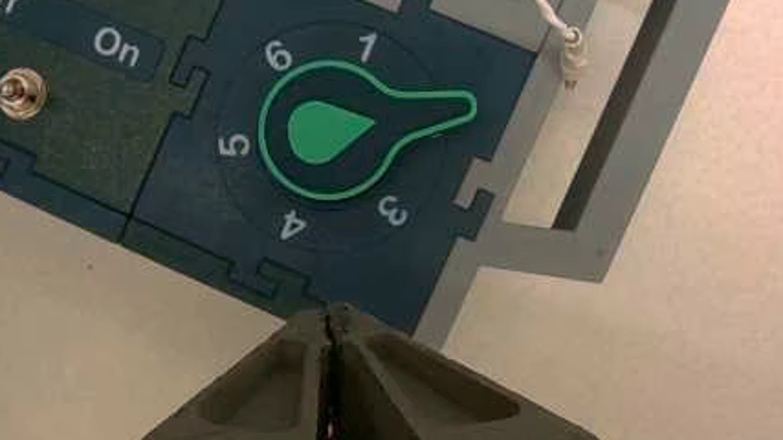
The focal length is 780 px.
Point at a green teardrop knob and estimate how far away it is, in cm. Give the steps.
Position in the image: (338, 134)
Edges: (346, 198), (376, 77)
Span in the image = √((376 - 346)² + (198 - 77)²) = 125 px
Real span ≈ 3.7 cm
Depth = focal length × real span / span in the image = 780 × 3.7 / 125 = 23.1 cm
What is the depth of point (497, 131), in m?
0.243
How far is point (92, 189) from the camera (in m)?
0.256
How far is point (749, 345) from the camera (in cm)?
31.7
